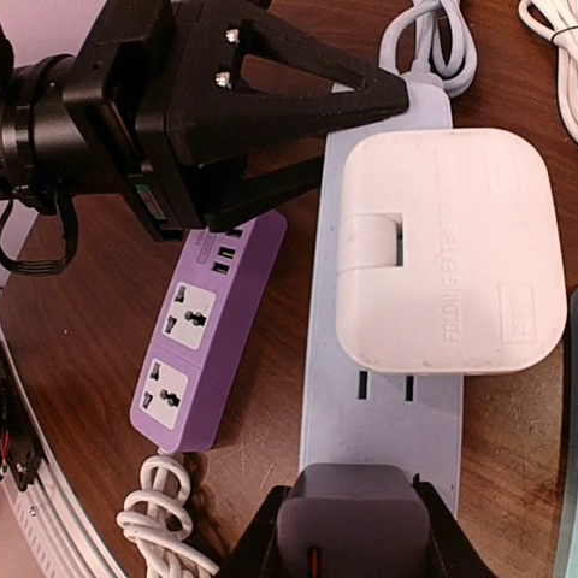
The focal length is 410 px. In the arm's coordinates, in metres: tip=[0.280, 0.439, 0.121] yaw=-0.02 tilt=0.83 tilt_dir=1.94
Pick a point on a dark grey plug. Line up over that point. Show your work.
Dark grey plug: at (349, 512)
Where the gripper would land: (348, 505)
Offset right in the picture ~ 0.012 m
Offset up in the picture ~ 0.005 m
Picture right, in the arm's axes = (cos(yaw), sin(yaw)) = (cos(-0.02), sin(-0.02)) = (1.000, -0.020)
Picture up, in the arm's axes = (-sin(yaw), cos(yaw)) = (0.020, 1.000)
Move = offset right * picture right + offset up * picture up = 0.012 * (1.000, -0.020) + 0.005 * (0.020, 1.000) = (0.012, 0.005) m
Target = tip + move = (0.280, 0.439) + (0.012, 0.005) = (0.292, 0.444) m
Distance to move = sqrt(0.012**2 + 0.005**2) = 0.013 m
Lined up to begin with (within 0.02 m)? 0.013 < 0.02, so yes
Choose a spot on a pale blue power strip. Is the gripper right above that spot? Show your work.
Pale blue power strip: at (390, 410)
Where the gripper would land: (348, 505)
Offset right in the picture ~ 0.010 m
Offset up in the picture ~ 0.024 m
Picture right, in the arm's axes = (cos(yaw), sin(yaw)) = (cos(-0.02), sin(-0.02)) = (1.000, -0.020)
Picture up, in the arm's axes = (-sin(yaw), cos(yaw)) = (0.020, 1.000)
Move = offset right * picture right + offset up * picture up = 0.010 * (1.000, -0.020) + 0.024 * (0.020, 1.000) = (0.010, 0.024) m
Target = tip + move = (0.280, 0.439) + (0.010, 0.024) = (0.290, 0.463) m
Distance to move = sqrt(0.010**2 + 0.024**2) = 0.026 m
Lined up (within 0.02 m)? 0.026 >= 0.02, so no
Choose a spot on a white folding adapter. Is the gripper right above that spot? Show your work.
White folding adapter: at (446, 253)
Where the gripper would land: (348, 505)
Offset right in the picture ~ 0.030 m
Offset up in the picture ~ 0.057 m
Picture right, in the arm's axes = (cos(yaw), sin(yaw)) = (cos(-0.02), sin(-0.02)) = (1.000, -0.020)
Picture up, in the arm's axes = (-sin(yaw), cos(yaw)) = (0.020, 1.000)
Move = offset right * picture right + offset up * picture up = 0.030 * (1.000, -0.020) + 0.057 * (0.020, 1.000) = (0.031, 0.056) m
Target = tip + move = (0.280, 0.439) + (0.031, 0.056) = (0.311, 0.495) m
Distance to move = sqrt(0.031**2 + 0.056**2) = 0.064 m
Lined up (within 0.02 m)? 0.064 >= 0.02, so no
